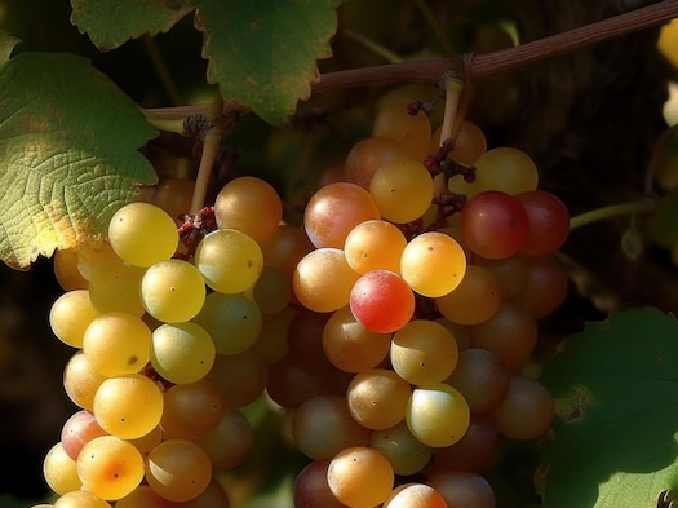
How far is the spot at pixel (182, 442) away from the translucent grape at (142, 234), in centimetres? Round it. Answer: Approx. 5 cm.
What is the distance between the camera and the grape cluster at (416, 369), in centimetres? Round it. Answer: Approx. 41 cm.
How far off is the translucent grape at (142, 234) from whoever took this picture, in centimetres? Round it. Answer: Approx. 41 cm.
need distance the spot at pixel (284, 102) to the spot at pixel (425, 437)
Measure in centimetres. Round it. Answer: Approx. 9 cm.
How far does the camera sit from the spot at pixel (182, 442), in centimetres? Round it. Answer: Approx. 42 cm.
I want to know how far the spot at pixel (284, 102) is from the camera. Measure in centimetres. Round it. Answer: Approx. 40 cm.
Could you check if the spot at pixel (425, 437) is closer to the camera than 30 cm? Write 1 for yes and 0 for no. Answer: 0
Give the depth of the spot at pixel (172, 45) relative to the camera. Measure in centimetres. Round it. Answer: Approx. 60 cm.
